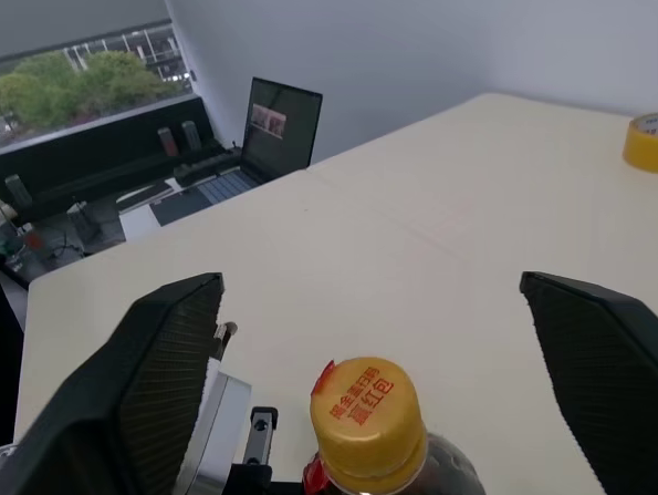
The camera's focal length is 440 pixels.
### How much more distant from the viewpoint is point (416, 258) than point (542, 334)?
about 14 inches

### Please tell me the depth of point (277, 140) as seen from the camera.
about 38 inches

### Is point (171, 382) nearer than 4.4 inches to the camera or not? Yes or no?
yes

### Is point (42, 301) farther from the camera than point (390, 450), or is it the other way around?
point (42, 301)

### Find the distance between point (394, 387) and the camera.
about 4 inches

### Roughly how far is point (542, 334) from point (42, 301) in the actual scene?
about 23 inches

